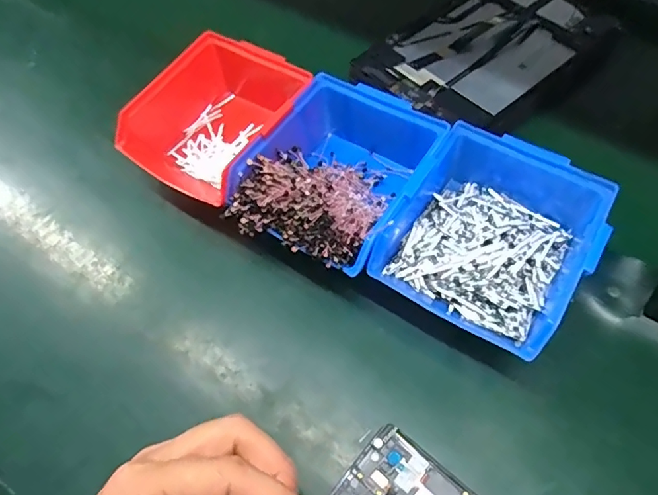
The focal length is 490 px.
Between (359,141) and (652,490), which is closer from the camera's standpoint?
(652,490)

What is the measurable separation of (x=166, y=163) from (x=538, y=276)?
327 mm

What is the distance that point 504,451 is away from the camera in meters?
0.31

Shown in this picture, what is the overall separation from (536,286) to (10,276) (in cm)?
40.9

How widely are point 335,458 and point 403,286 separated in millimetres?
125

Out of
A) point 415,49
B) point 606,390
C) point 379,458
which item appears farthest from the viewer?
point 415,49

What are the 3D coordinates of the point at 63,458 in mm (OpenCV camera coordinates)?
(-177, 140, 327)

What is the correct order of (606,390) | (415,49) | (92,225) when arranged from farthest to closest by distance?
(415,49), (92,225), (606,390)

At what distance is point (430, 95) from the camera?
451 mm

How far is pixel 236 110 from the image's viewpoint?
47.6 centimetres

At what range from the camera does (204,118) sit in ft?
1.54

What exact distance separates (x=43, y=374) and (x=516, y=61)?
1.593ft

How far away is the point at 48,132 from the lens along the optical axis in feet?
1.57

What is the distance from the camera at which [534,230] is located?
37.3cm

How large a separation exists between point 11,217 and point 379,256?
1.074 ft

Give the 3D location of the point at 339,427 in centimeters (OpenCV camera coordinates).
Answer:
(0.7, 12.0, 32.9)

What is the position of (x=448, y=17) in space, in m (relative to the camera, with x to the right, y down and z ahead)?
(0.124, -0.239, 0.512)

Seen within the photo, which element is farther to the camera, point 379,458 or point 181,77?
point 181,77

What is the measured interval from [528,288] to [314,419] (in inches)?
6.75

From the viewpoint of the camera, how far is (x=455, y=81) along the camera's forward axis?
46.3cm

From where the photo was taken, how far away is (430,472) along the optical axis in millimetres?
296

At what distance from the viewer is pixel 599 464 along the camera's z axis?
0.31 meters

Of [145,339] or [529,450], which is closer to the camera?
[529,450]
